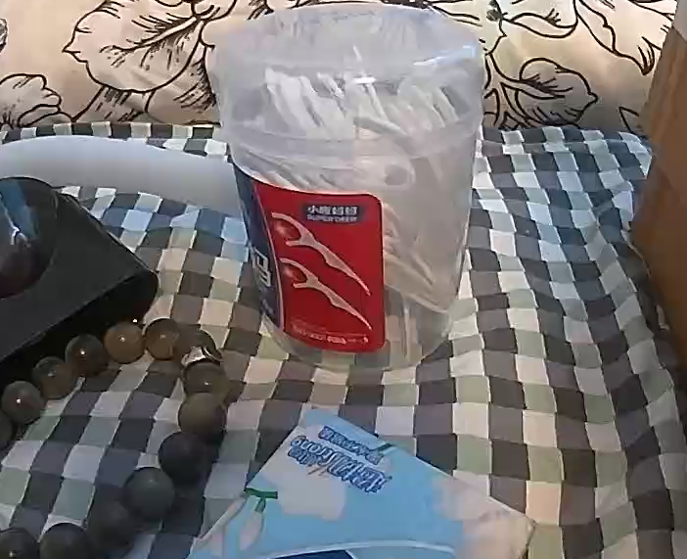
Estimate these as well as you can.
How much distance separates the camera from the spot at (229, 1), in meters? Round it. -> 0.25 m
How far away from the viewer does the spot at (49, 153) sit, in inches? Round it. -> 6 in
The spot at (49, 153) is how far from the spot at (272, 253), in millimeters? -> 74 mm
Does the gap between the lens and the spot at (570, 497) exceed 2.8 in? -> Yes
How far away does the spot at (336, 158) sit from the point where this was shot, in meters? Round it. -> 0.13 m
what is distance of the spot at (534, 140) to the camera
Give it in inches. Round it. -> 10 in
